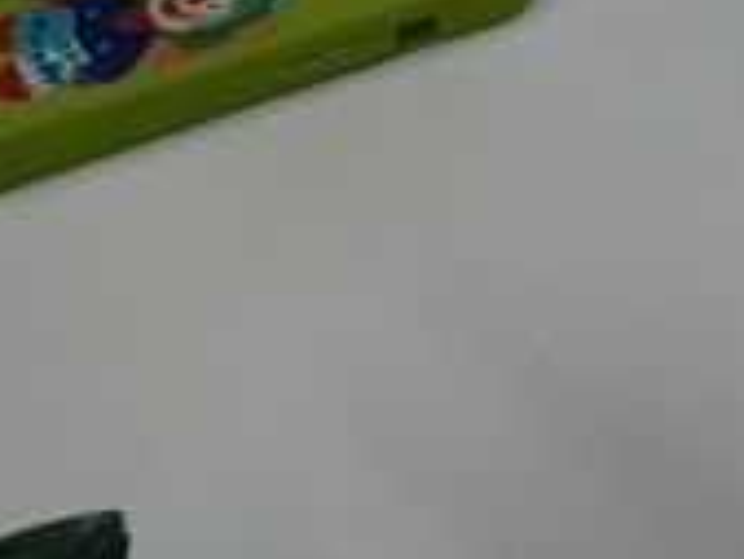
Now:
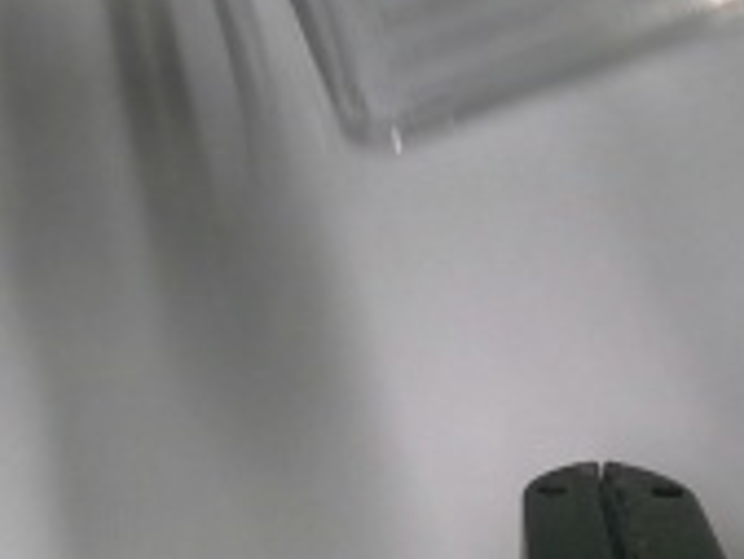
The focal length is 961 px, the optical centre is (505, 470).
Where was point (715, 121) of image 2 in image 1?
out of view
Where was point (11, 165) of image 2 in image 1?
out of view
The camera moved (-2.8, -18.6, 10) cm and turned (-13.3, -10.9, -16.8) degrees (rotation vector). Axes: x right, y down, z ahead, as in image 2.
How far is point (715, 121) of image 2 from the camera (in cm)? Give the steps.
Same point in image 1: out of view, so can't triangulate
Depth by eye ≈ 14.8 cm
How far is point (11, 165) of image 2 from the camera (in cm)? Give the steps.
Same point in image 1: out of view, so can't triangulate
Depth by eye ≈ 16.3 cm
